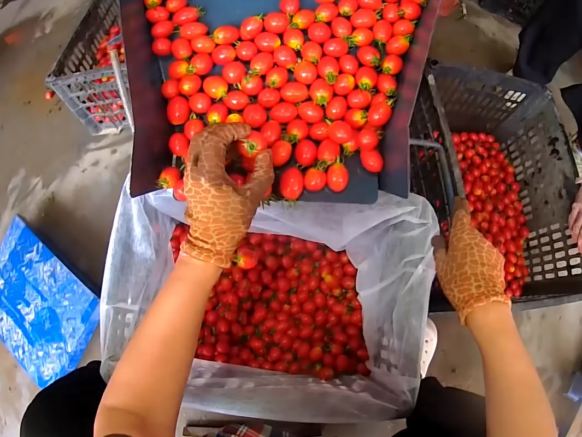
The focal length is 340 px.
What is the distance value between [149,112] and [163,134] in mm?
36

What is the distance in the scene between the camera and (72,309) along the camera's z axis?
23.93 inches

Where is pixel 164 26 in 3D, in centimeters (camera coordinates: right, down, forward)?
(-15.9, -25.0, 35.5)

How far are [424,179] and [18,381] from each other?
120.1 cm

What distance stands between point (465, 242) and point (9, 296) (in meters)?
0.960

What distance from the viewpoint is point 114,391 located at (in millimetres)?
244

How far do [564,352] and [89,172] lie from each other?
1.446 metres

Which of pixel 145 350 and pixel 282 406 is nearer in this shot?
pixel 145 350

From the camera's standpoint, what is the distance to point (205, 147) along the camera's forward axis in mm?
281

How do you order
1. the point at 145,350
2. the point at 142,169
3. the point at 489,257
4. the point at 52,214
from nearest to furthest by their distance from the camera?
1. the point at 145,350
2. the point at 489,257
3. the point at 142,169
4. the point at 52,214

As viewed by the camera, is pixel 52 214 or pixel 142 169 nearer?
pixel 142 169

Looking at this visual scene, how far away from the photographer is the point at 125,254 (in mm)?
473

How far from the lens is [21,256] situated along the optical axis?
0.648 meters

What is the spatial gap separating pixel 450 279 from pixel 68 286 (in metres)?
0.741

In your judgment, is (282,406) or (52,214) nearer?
(282,406)

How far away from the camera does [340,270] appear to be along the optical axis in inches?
26.72

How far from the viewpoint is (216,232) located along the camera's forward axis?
11.84 inches

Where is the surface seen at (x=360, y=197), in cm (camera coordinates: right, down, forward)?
(8.2, -2.6, 39.5)

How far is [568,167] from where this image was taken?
0.532 m

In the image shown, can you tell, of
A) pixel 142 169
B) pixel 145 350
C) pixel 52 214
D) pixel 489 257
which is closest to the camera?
pixel 145 350

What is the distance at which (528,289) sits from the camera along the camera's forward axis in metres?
0.670

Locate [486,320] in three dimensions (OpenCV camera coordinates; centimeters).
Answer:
(18.0, 8.8, 25.9)

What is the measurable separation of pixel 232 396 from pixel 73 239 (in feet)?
2.100
